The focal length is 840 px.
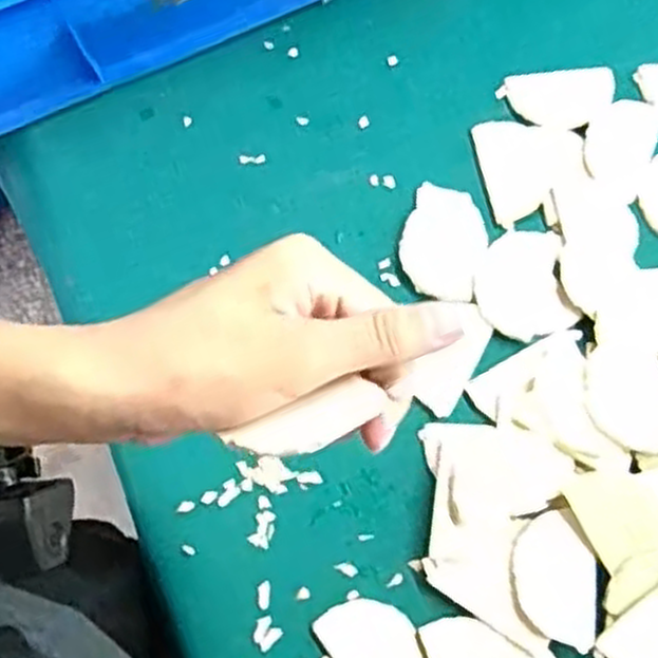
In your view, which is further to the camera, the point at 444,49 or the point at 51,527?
the point at 444,49

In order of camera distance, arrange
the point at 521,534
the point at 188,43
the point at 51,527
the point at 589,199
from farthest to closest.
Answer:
the point at 188,43 > the point at 589,199 > the point at 521,534 > the point at 51,527

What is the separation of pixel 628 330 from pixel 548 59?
19.7 centimetres

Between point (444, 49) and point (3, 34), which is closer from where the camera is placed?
point (3, 34)

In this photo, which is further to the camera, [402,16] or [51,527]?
[402,16]

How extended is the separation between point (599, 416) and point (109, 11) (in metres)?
0.383

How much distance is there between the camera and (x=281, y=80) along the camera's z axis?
57.3 centimetres

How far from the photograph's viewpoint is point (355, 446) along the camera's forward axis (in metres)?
0.494

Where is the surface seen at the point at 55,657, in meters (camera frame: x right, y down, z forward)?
(-0.116, 0.139, 0.365)

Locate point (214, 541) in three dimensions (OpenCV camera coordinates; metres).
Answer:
(-0.064, 0.120, 0.483)

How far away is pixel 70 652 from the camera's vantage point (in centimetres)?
37.4

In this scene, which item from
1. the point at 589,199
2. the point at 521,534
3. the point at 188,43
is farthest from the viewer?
the point at 188,43

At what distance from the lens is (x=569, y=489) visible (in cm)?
46.4

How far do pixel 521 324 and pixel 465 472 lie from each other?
96mm

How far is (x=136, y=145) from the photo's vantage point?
0.575 metres

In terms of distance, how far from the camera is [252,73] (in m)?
0.575

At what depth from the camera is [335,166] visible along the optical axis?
550mm

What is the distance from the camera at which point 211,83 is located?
57.5cm

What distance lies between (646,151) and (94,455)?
1.032 meters

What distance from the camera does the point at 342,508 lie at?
48.8 centimetres

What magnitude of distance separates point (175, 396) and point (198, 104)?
0.359 m

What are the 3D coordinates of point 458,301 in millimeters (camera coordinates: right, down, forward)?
(79, -17, 511)

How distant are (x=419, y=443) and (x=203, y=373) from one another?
25.9 cm
